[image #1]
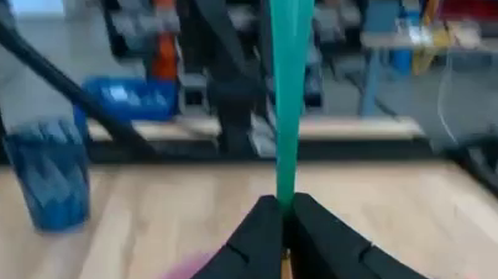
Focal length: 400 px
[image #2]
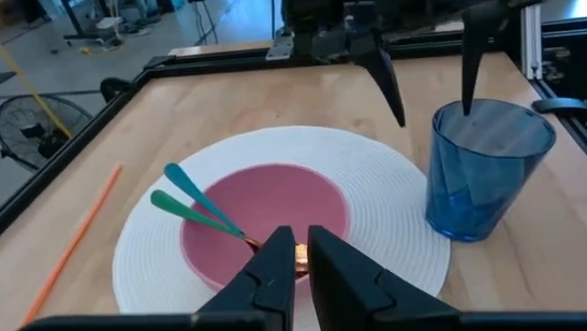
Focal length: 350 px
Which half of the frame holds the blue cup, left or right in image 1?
Left
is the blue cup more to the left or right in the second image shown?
Right
